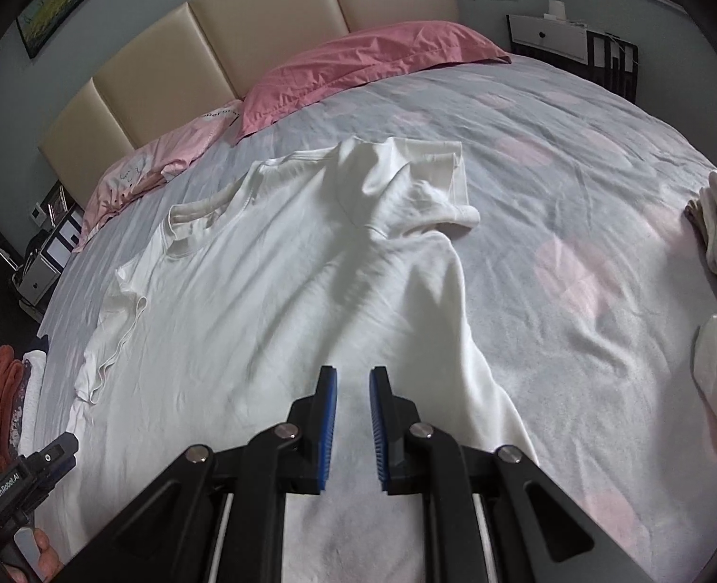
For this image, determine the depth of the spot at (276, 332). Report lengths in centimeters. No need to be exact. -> About 21 centimeters.
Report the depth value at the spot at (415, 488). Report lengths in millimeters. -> About 66 millimeters.
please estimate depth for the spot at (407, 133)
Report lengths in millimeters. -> About 346 millimeters.
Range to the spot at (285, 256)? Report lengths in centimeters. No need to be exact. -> About 26 centimeters.
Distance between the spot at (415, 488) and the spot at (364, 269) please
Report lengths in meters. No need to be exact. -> About 0.16 meters.
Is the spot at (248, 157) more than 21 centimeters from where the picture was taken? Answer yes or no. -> Yes.
